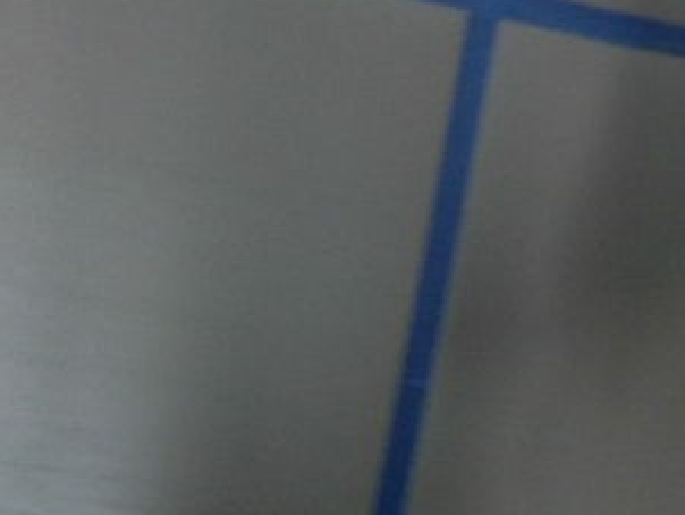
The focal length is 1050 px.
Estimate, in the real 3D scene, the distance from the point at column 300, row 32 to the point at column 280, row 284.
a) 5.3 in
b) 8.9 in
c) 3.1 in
c) 3.1 in
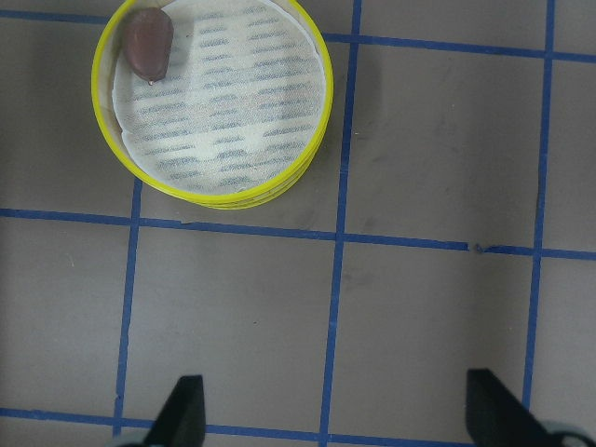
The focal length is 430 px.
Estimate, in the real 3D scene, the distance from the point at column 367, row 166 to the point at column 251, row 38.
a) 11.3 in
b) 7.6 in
b) 7.6 in
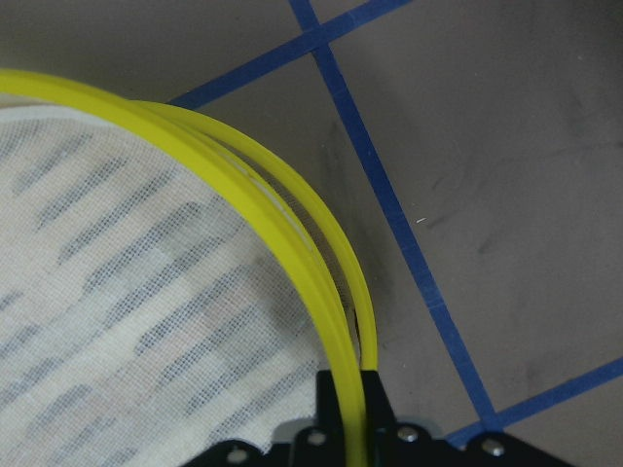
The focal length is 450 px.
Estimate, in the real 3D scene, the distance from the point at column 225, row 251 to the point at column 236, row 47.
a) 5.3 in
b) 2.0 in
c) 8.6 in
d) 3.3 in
a) 5.3 in
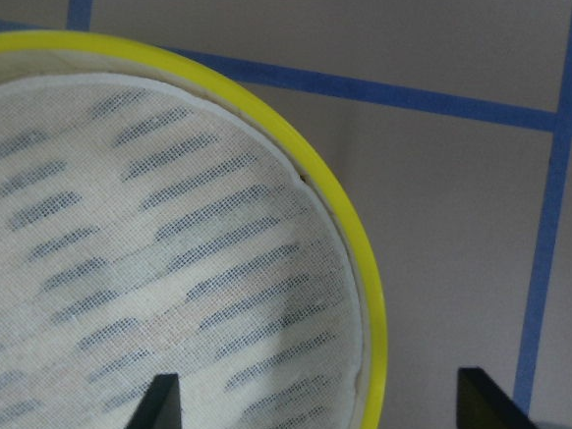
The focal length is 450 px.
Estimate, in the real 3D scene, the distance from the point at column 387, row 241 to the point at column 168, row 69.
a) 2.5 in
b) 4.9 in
b) 4.9 in
